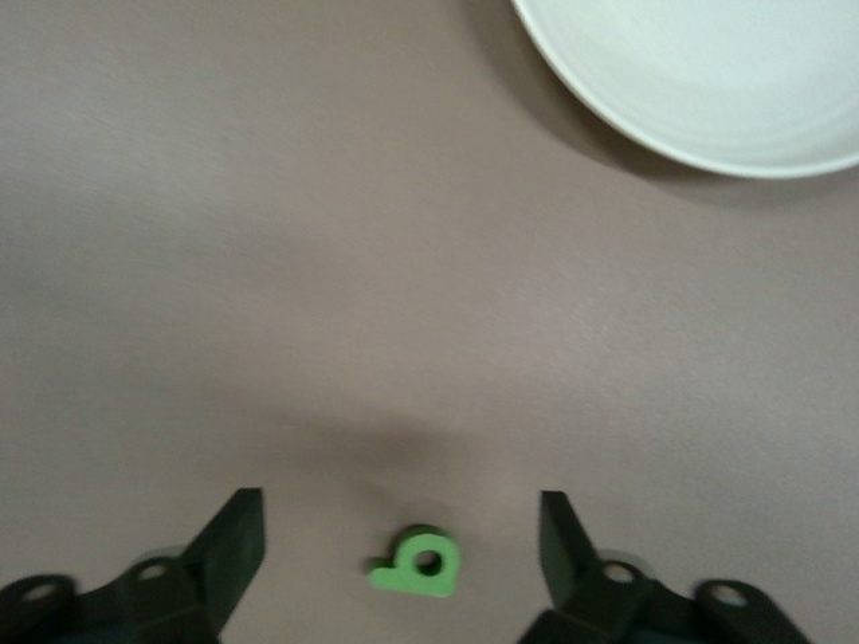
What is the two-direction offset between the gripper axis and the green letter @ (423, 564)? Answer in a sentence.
The in-plane displacement from the gripper axis to the green letter @ (423, 564) amounts to 0.2 in to the right and 1.3 in down.
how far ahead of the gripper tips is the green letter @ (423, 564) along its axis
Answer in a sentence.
The remaining forward travel before the fingers are even with the green letter @ (423, 564) is 1.4 in.
